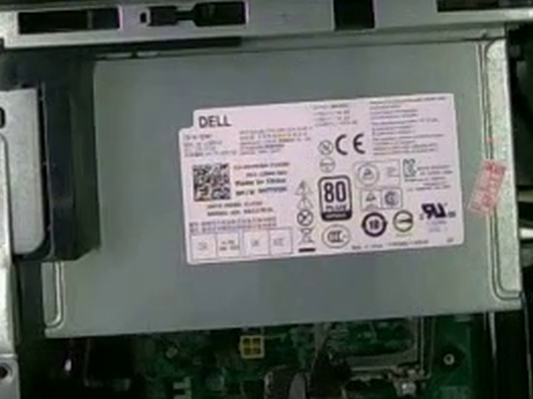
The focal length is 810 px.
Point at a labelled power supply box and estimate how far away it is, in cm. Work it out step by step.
Position in the image: (281, 202)
Endpoints: (268, 53), (282, 322)
Size in the image = √((282 − 268)² + (322 − 53)²) = 269 px
True size ≈ 7.5 cm
Distance from the camera = focal length × true size / size in the image = 810 × 7.5 / 269 = 22.6 cm
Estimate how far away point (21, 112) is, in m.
0.21
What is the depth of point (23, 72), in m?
0.21
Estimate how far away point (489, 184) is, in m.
0.23
